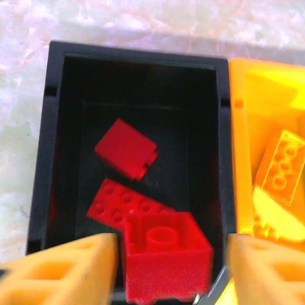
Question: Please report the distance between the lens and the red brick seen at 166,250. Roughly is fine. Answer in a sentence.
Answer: The camera is separated from the red brick seen at 166,250 by 90 mm.

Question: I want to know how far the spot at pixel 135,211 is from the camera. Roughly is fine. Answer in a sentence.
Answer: From the lens, the spot at pixel 135,211 is about 199 mm away.

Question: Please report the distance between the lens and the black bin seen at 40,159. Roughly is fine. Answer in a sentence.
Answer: The distance from the camera to the black bin seen at 40,159 is 148 mm.

